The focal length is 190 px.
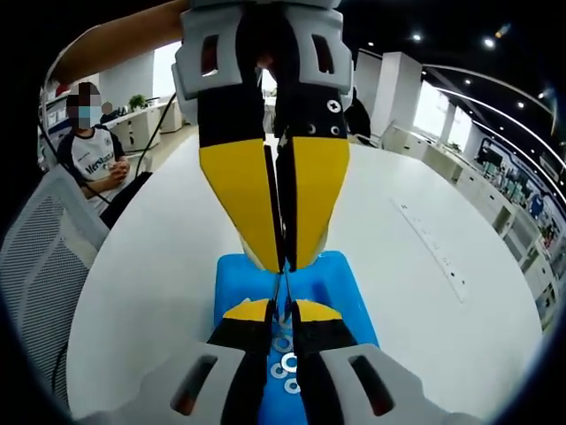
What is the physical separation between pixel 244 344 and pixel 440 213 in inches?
21.83

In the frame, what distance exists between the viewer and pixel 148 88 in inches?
111.90

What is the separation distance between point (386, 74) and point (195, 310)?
471.2cm

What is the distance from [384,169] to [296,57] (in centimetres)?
60.2

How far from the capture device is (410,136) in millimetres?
2429

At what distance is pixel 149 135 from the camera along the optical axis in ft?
7.82

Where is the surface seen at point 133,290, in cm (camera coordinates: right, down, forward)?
(-18.0, 8.9, 15.6)

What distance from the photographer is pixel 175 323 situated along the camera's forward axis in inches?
5.65

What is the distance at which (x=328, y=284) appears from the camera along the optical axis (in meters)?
0.19

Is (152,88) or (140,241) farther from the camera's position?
(152,88)

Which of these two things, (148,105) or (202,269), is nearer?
(202,269)

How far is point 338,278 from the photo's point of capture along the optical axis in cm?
17.8

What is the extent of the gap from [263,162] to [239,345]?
2.78 inches

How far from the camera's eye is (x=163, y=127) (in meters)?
3.10

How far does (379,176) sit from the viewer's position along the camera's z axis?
1.620ft

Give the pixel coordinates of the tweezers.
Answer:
[287, 283]

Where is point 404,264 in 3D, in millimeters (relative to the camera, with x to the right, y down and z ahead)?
(186, 74, 241)

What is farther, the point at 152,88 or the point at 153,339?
the point at 152,88
